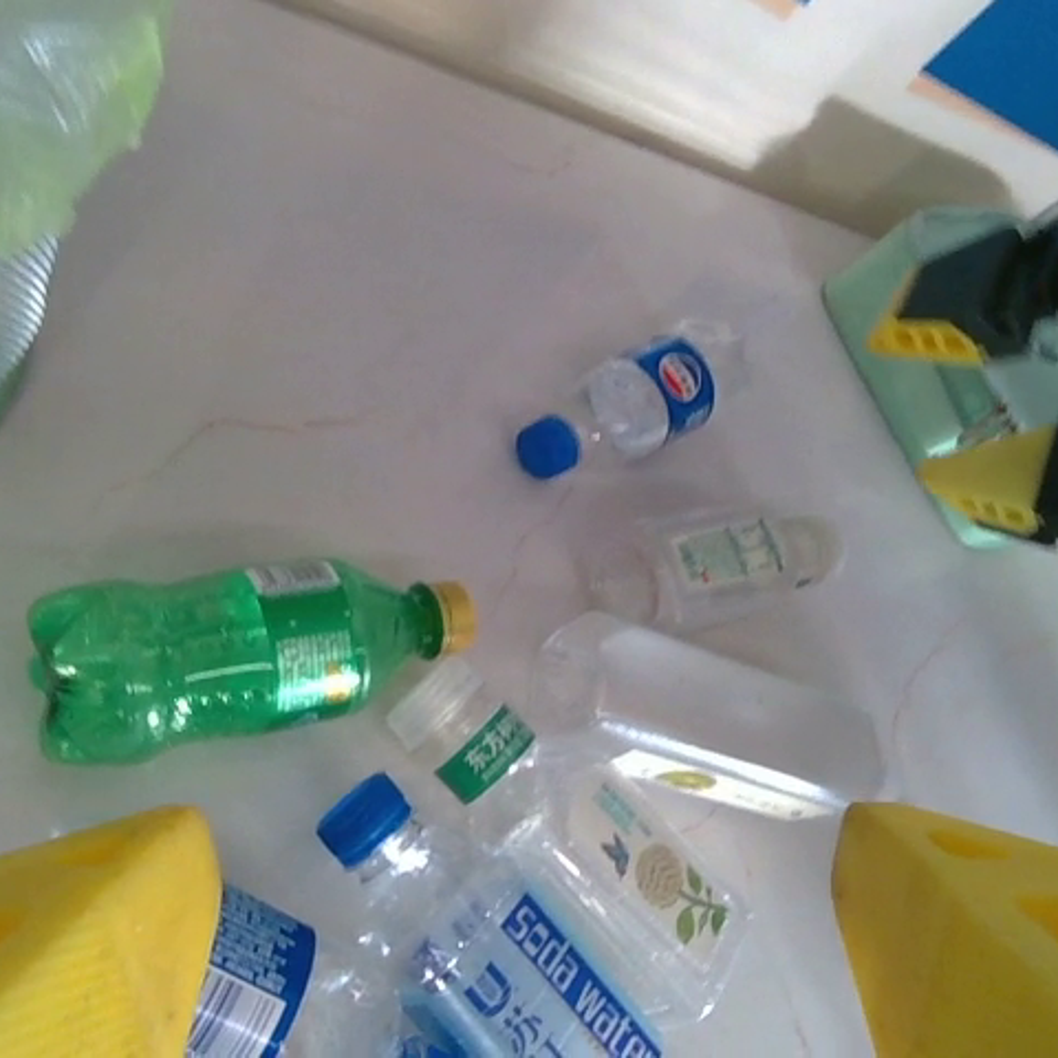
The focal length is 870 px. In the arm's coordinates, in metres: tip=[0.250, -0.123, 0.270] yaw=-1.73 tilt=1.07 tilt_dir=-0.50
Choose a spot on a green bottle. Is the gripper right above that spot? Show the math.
Green bottle: pixel (144, 671)
Spot straight below the gripper: (130, 967)
Error right in the picture ≈ -0.021 m
Error up in the picture ≈ 0.081 m
Picture right, in the arm's axes = (cos(yaw), sin(yaw)) = (cos(-1.73), sin(-1.73)) = (-0.159, -0.987)
Picture up, in the arm's axes = (-sin(yaw), cos(yaw)) = (0.987, -0.159)
Move = error right × picture right + error up × picture up = -0.021 × (-0.159, -0.987) + 0.081 × (0.987, -0.159) = (0.083, 0.008) m
Goal = tip + move = (0.250, -0.123) + (0.083, 0.008) = (0.333, -0.115) m
Length of the move = √(0.083² + 0.008²) = 0.083 m
Lined up (within 0.02 m)? 0.083 ≥ 0.02, so no
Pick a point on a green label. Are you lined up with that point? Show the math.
Green label: pixel (492, 750)
Spot straight below the gripper: (130, 967)
Error right in the picture ≈ 0.111 m
Error up in the picture ≈ 0.078 m
Picture right, in the arm's axes = (cos(yaw), sin(yaw)) = (cos(-1.73), sin(-1.73)) = (-0.159, -0.987)
Picture up, in the arm's axes = (-sin(yaw), cos(yaw)) = (0.987, -0.159)
Move = error right × picture right + error up × picture up = 0.111 × (-0.159, -0.987) + 0.078 × (0.987, -0.159) = (0.059, -0.122) m
Goal = tip + move = (0.250, -0.123) + (0.059, -0.122) = (0.309, -0.245) m
Length of the move = √(0.059² + (-0.122)²) = 0.136 m
Lined up (within 0.02 m)? 0.136 ≥ 0.02, so no
